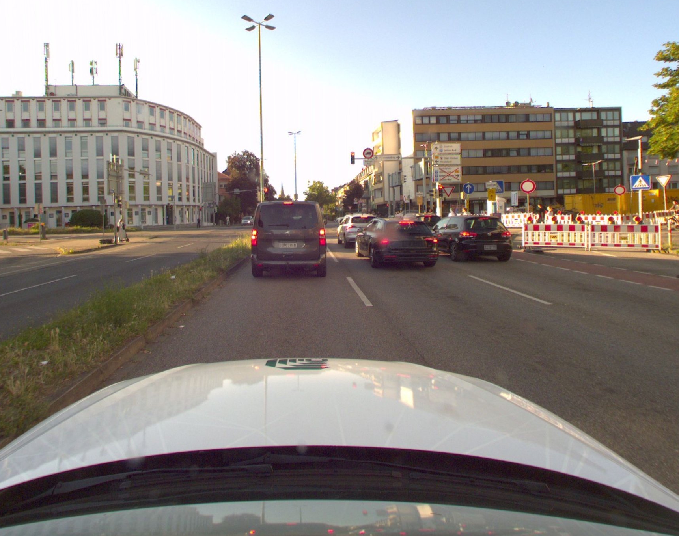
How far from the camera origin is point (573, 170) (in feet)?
221

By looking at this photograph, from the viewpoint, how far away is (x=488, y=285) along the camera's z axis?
335 inches

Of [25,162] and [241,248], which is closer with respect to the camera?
[241,248]

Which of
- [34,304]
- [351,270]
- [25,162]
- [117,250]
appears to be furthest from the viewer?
[25,162]

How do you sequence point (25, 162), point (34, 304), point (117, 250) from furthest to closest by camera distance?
point (25, 162) → point (117, 250) → point (34, 304)

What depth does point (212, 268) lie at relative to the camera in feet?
30.7

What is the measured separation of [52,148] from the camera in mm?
53120

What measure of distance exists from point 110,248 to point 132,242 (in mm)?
3582

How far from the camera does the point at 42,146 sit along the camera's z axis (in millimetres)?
52668

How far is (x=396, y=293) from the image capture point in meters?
7.71

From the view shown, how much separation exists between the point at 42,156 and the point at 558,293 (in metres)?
70.0

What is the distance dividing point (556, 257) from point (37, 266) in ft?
59.7

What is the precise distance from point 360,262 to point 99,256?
39.9 ft

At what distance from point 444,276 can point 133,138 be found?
6254cm

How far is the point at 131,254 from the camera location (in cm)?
1623

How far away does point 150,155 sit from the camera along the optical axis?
193 ft

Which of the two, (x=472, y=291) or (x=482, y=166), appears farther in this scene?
(x=482, y=166)

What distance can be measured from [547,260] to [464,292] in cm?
662

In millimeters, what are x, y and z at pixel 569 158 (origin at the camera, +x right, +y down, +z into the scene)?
(37604, -18306, 66966)

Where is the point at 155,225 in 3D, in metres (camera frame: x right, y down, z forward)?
(-32.12, -7.17, 62.62)

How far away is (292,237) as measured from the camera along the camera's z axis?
8.97 metres

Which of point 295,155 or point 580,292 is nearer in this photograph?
point 580,292

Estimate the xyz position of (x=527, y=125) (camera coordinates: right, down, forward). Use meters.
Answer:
(30.65, -23.49, 64.97)
